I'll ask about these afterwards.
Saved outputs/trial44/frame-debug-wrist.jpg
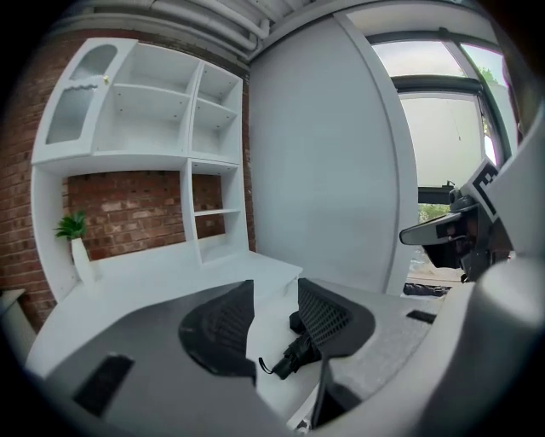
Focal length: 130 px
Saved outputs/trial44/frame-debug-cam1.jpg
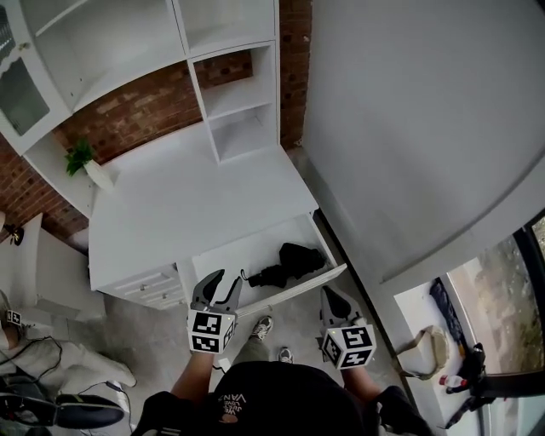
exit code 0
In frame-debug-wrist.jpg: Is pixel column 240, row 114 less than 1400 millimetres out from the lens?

yep

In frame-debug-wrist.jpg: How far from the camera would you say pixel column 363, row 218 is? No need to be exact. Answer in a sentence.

The depth of pixel column 363, row 218 is 599 millimetres.

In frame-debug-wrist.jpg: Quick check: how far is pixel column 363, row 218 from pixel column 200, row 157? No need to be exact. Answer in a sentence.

The segment joining pixel column 363, row 218 and pixel column 200, row 157 has a length of 866 millimetres.

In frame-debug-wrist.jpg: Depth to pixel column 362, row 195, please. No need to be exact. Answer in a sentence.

From where the picture was taken, pixel column 362, row 195 is about 591 millimetres away.

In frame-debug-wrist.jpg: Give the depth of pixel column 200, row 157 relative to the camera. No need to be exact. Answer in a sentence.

The z-distance from the camera to pixel column 200, row 157 is 519 millimetres.

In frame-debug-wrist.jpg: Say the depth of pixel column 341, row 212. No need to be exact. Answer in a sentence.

The range from the camera to pixel column 341, row 212 is 675 millimetres.

